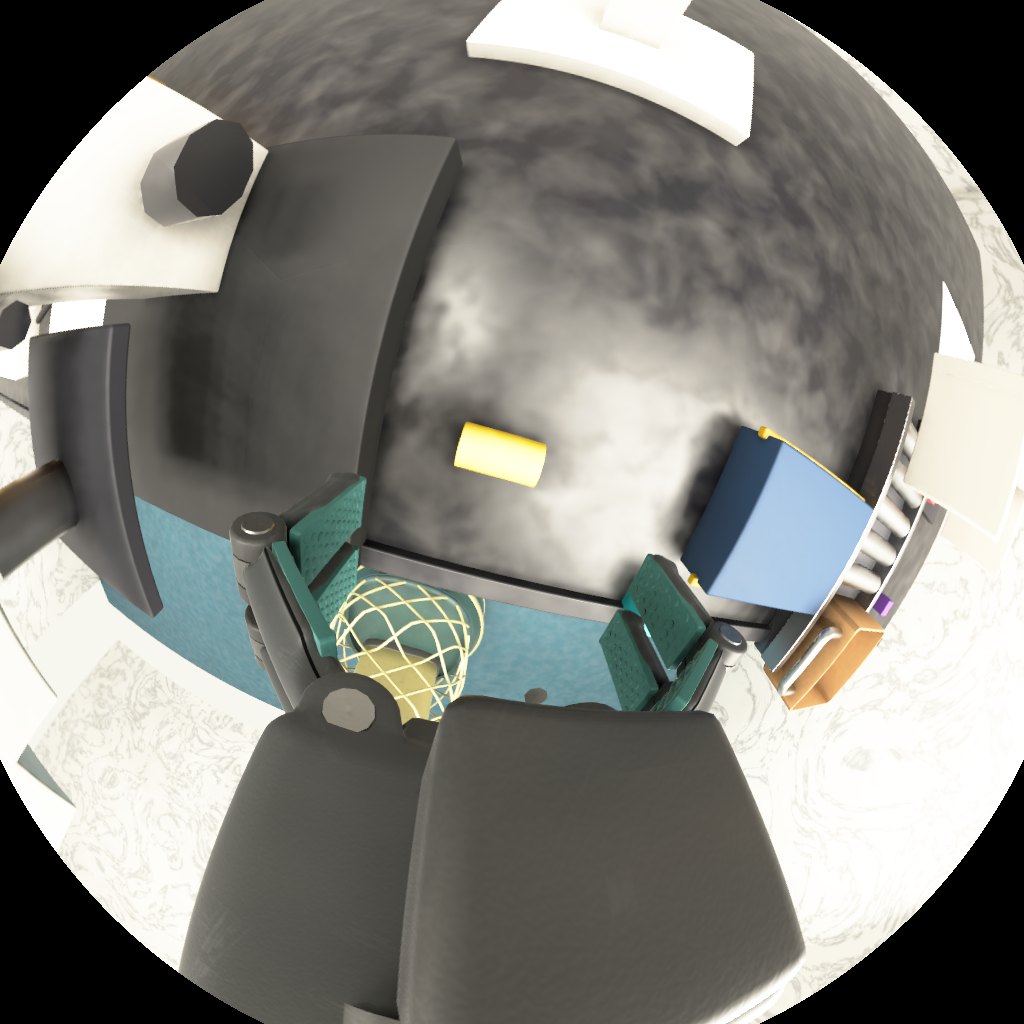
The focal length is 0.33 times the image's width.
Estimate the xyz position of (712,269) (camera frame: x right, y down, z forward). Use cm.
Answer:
(13.9, -16.8, 16.7)

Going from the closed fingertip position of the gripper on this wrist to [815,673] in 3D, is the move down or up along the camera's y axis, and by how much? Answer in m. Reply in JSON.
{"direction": "down", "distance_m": 0.140}

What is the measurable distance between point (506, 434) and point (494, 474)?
0.03 metres

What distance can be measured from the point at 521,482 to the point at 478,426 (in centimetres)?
4.3

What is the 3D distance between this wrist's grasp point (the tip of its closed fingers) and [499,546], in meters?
0.12

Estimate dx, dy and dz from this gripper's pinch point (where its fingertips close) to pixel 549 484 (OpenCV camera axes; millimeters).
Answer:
(31, -43, 97)

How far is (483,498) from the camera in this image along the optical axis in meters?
0.23

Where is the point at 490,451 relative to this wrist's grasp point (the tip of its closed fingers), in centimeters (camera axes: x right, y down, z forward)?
(-0.6, -5.8, 6.0)

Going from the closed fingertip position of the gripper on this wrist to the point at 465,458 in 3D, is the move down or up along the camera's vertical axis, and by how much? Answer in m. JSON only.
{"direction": "up", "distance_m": 0.055}

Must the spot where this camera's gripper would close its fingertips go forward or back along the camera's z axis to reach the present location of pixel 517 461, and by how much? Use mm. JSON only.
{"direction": "forward", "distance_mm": 62}

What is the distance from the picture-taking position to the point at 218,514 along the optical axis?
0.648 ft

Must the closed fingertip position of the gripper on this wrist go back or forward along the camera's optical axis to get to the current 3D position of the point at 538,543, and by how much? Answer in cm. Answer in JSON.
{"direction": "forward", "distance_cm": 11.6}

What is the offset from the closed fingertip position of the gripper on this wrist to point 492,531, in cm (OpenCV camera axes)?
(-0.8, -1.0, 11.1)

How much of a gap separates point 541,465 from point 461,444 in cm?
4.8

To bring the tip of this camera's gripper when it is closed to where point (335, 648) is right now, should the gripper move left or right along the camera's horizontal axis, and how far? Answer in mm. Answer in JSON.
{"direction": "left", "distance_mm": 26}

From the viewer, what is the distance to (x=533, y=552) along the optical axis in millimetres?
253

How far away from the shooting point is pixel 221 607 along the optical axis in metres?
1.40

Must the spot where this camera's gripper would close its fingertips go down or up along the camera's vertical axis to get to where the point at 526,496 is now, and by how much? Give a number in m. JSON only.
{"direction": "up", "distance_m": 0.034}

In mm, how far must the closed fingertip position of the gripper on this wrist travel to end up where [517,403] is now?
119

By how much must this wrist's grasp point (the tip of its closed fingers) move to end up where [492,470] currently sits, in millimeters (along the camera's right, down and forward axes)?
(-5, -48, 66)
